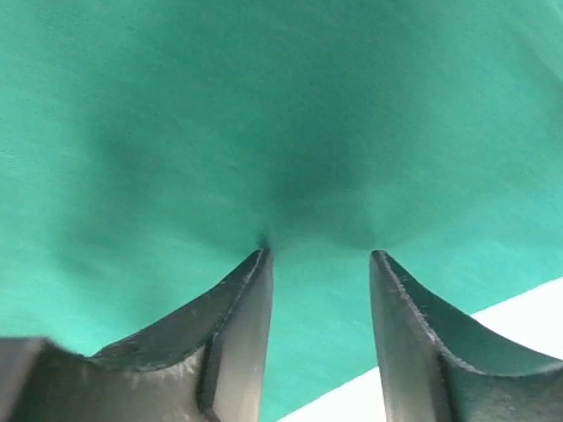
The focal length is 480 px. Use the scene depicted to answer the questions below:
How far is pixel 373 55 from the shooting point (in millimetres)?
101

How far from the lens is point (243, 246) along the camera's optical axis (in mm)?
150

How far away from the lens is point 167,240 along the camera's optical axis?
146 mm

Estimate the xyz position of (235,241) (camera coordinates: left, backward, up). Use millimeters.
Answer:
(14, -148, -9)

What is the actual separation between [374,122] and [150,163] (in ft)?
0.185

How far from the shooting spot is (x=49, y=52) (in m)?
0.097

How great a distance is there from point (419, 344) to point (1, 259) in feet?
0.410

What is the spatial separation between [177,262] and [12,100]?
0.223 feet

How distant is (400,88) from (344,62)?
1.5cm

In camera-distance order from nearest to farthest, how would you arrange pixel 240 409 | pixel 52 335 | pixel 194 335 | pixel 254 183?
pixel 194 335 → pixel 240 409 → pixel 254 183 → pixel 52 335

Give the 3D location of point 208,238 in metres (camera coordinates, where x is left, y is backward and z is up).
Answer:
(0.022, -0.146, -0.008)

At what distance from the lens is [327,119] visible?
0.113m

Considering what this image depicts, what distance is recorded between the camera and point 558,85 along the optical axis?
10.9cm

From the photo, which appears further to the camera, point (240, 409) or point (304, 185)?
point (304, 185)

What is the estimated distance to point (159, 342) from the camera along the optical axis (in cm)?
8.0

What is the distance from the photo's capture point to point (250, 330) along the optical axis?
11.4cm

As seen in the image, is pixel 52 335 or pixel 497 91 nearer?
pixel 497 91

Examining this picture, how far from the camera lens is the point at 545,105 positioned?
0.113 metres

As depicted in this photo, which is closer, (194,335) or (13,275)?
(194,335)

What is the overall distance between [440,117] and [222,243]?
74 mm

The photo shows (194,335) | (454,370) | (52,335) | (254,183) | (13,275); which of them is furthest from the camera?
(52,335)

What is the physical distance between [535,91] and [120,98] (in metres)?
0.097

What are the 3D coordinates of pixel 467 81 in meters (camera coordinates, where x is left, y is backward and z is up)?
(-0.043, -0.107, 0.030)
